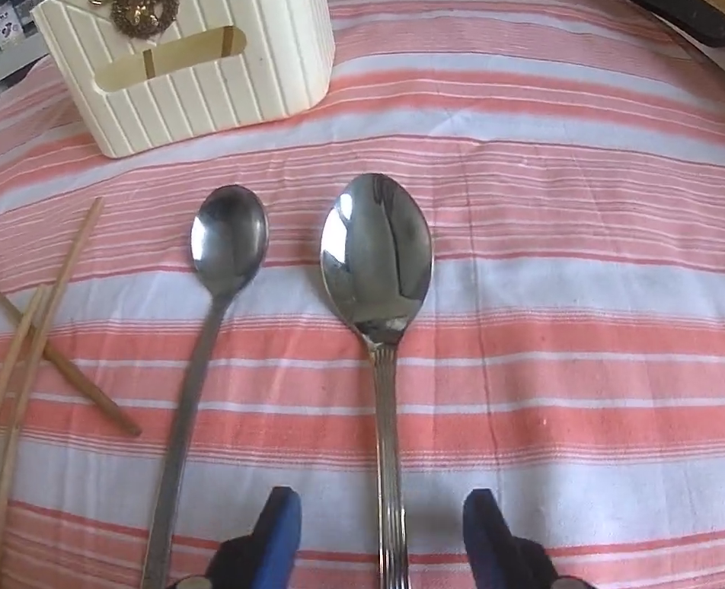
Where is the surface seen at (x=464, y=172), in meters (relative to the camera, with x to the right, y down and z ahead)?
(0.047, -0.059, 0.214)

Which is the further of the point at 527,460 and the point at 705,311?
the point at 705,311

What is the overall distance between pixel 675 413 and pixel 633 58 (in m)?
0.317

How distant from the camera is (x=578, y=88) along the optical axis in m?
0.262

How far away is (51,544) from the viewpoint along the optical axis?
0.408 feet

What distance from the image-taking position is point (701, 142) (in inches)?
8.87

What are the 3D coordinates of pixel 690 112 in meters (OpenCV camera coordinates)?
(0.221, -0.139, 0.250)

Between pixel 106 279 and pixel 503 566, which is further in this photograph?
pixel 106 279

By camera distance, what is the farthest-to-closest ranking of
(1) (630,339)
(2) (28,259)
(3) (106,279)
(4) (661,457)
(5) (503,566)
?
(2) (28,259) → (3) (106,279) → (1) (630,339) → (4) (661,457) → (5) (503,566)

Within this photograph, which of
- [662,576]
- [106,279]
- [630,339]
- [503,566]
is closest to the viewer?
[503,566]

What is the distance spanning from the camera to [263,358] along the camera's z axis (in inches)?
6.42

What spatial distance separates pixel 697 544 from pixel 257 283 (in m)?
0.186

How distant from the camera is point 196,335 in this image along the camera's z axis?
0.568ft

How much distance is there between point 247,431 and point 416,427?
0.056 metres

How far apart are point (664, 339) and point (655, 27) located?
43.2 centimetres

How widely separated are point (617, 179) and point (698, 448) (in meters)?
0.136

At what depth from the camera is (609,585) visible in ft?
0.327

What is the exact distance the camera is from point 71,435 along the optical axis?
151mm

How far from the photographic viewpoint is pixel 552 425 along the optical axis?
0.133 meters

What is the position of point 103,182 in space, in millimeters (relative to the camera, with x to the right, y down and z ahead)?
(-163, -77, 260)

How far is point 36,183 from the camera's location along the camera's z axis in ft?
0.937

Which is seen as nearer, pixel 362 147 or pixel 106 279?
pixel 106 279
